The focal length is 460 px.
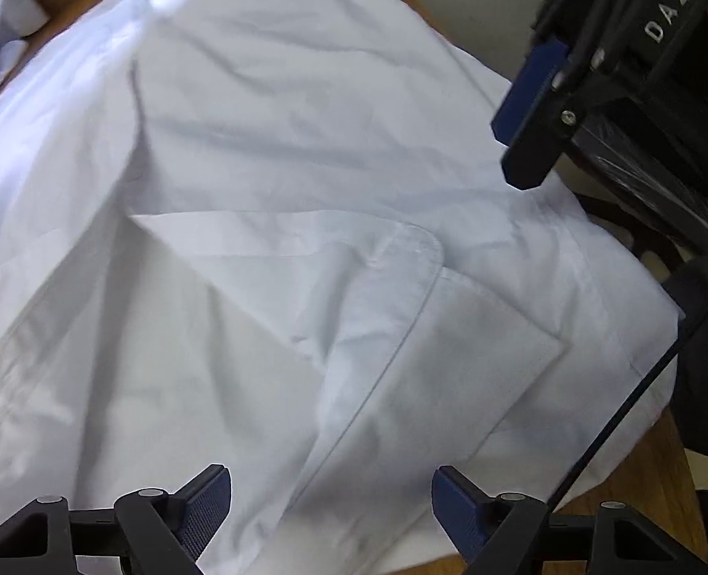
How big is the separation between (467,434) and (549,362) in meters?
0.05

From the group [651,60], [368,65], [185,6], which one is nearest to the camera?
[651,60]

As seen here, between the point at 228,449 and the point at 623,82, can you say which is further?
the point at 228,449

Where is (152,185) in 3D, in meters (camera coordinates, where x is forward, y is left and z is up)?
(0.274, 0.129, 0.070)

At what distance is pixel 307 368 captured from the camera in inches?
7.99

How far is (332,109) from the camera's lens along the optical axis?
0.29 m

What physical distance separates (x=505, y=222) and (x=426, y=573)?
171mm

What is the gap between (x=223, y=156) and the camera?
277mm

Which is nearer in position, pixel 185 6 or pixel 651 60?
pixel 651 60

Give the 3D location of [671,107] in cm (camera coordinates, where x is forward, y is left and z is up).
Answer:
(11.1, -9.8, 6.0)

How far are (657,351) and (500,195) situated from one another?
0.12 m

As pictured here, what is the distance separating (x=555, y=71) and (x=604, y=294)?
4.69 inches

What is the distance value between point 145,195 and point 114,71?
7.63 inches

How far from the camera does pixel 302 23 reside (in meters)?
0.35

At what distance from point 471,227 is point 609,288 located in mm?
76

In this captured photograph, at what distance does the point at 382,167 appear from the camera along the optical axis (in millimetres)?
259

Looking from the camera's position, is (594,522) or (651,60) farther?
(651,60)

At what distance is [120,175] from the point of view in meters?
0.28

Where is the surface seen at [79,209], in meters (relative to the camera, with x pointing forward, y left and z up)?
(0.278, 0.189, 0.061)

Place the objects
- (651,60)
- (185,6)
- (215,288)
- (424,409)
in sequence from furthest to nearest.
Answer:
(185,6) > (215,288) > (424,409) > (651,60)

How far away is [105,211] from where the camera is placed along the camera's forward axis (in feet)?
0.89

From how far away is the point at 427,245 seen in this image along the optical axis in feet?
0.70

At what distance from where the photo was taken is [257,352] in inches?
8.31
